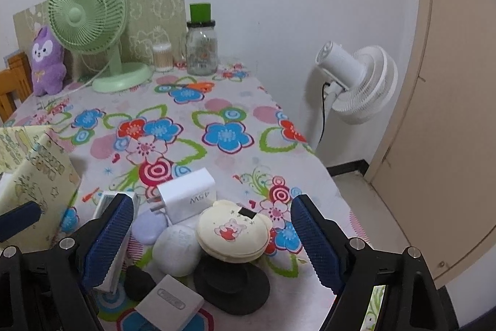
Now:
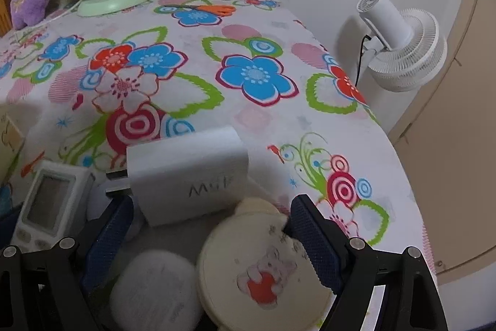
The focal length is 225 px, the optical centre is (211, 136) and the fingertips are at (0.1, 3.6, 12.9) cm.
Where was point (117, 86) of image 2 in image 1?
[141, 148]
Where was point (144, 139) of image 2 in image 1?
[163, 177]
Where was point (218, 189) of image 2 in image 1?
[203, 198]
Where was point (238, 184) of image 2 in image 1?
[212, 195]
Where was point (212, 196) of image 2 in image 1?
[201, 202]
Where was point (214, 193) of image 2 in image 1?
[201, 200]
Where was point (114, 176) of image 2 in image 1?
[152, 201]
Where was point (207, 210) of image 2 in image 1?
[199, 207]
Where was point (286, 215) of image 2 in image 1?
[241, 206]
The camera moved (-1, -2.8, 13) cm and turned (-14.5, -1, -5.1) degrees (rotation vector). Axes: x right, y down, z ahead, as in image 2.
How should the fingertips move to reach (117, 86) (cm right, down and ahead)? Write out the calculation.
In image 1: (141, 148)
Lens distortion: too large to triangulate
Depth ~ 20.0 cm
Right of the camera ~ -9.1 cm
Down from the camera ~ -4.9 cm
Offset = (right, down, depth) - fingertips = (-9.1, -4.9, 20.0) - (0.1, 3.6, 12.9) = (-9.2, -8.5, 7.1) cm
Would the fingertips close on that exact spot? no
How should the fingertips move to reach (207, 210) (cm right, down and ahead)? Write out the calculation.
In image 1: (199, 207)
Lens distortion: small
Corrected for the turn = (199, 207) rotated by (14.5, 1, 5.1) degrees = (200, 147)
Disparity in y = 147 - 210 = -63 px
Pixels from centre = 147 - 136 = 11 px
Depth = (focal length * move down - pixels from centre * move ahead) / disparity = (225 * (-2.8) - 11 * 13) / (-63) = (-630 - 143) / (-63) = -773 / (-63) = 12.3 cm
Right of the camera ~ -0.2 cm
Down from the camera ~ 4.2 cm
Offset = (right, down, depth) - fingertips = (-0.2, 4.2, 12.3) - (0.1, 3.6, 12.9) = (-0.3, 0.6, -0.6) cm
Would the fingertips close on that exact spot? yes
